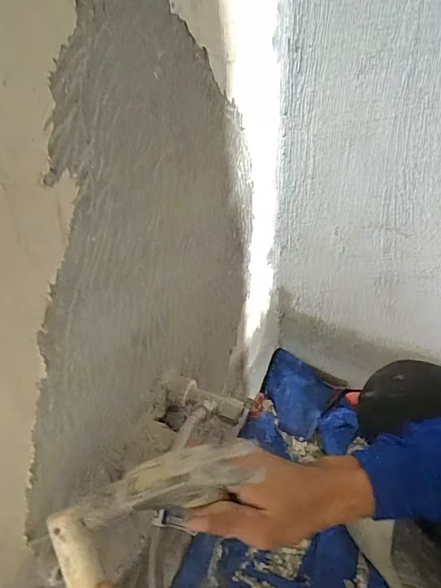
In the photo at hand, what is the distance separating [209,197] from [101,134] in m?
0.195

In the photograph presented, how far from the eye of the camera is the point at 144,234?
38.5 cm

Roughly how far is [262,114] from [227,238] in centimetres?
21.2

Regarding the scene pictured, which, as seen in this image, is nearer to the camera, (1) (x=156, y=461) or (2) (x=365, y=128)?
(1) (x=156, y=461)

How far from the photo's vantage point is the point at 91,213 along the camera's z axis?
315 mm

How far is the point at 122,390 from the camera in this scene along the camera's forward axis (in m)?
0.414

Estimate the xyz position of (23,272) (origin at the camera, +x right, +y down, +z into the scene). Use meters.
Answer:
(-0.127, -0.014, 0.271)

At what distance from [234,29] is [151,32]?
282 mm

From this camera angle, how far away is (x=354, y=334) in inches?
32.63

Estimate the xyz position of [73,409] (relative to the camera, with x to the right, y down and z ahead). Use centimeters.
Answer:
(-12.5, 9.9, 35.4)

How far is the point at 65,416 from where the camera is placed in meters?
0.346

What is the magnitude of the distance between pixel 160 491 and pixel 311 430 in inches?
27.43

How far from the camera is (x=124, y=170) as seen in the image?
33.5 cm

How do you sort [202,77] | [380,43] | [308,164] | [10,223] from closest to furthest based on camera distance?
[10,223] → [202,77] → [380,43] → [308,164]

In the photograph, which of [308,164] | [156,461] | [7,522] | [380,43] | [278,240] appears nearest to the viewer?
[156,461]

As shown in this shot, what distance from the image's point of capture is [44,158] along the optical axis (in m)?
0.264

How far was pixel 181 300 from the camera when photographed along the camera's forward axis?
0.486 metres

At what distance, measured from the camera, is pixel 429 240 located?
64.3cm

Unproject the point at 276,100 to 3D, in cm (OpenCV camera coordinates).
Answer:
(8.1, -28.1, 60.6)

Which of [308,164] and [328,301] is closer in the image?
[308,164]

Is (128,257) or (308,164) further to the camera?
(308,164)

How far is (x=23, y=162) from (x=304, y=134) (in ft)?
1.565

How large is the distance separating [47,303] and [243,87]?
0.452m
